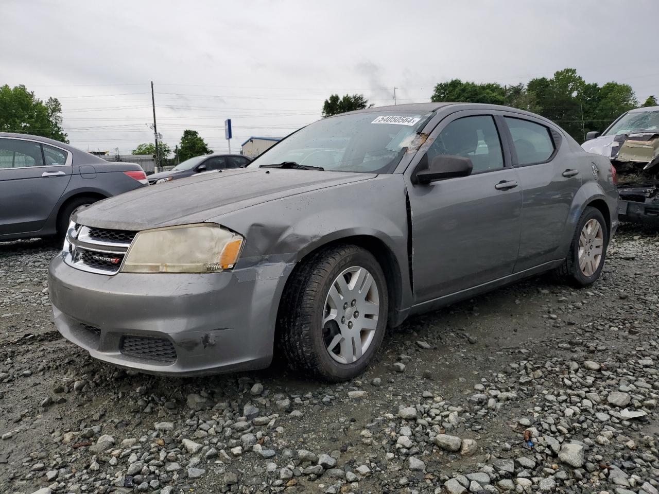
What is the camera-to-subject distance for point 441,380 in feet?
9.55

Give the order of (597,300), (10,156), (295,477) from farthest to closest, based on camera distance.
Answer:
(10,156) → (597,300) → (295,477)

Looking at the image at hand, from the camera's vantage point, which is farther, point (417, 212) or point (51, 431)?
point (417, 212)

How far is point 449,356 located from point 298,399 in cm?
107

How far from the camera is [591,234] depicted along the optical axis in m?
4.64

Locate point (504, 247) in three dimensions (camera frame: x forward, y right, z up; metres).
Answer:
(3.65, 1.20, -0.01)

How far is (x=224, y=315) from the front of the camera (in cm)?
235

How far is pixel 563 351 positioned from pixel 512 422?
1086 millimetres

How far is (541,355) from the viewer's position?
3.25 m

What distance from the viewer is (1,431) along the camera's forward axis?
2.42 meters

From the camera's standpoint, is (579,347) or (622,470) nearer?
(622,470)

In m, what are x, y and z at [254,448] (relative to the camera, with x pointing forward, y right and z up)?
(2.25, -0.32, -0.85)

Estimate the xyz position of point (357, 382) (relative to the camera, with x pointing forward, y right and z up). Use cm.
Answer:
(286, 15, -73)

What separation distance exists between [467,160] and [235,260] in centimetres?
150

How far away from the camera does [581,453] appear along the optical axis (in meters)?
2.17

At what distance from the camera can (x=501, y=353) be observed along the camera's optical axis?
3.29m

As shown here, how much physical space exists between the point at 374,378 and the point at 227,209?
1227 millimetres

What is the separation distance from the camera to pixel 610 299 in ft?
14.4

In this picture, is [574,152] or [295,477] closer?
[295,477]

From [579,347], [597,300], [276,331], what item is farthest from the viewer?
[597,300]

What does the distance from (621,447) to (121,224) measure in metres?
2.45

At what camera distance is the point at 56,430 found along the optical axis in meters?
2.41

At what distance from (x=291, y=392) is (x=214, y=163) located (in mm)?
11935
